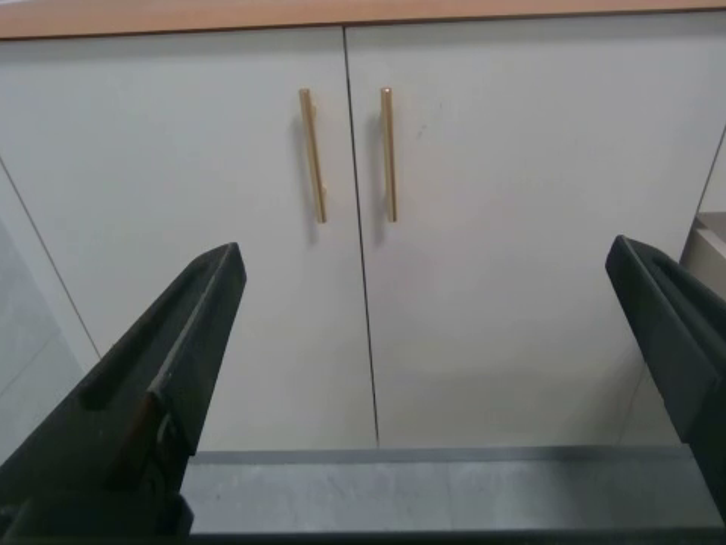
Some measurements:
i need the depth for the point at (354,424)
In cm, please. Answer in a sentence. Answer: From where the picture was taken, the point at (354,424) is about 80.4cm away.
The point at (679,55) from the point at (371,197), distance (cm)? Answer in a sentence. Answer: Measured in 3D, the distance from the point at (679,55) to the point at (371,197) is 35.1cm.
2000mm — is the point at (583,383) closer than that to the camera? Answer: yes
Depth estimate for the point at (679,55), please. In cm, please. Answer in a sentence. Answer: The z-distance from the camera to the point at (679,55) is 46.8cm.
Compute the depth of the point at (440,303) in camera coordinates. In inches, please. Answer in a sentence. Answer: Along the camera's viewing axis, the point at (440,303) is 25.8in out.
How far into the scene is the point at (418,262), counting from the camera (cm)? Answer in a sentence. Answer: The point at (418,262) appears at a camera distance of 62.0cm.
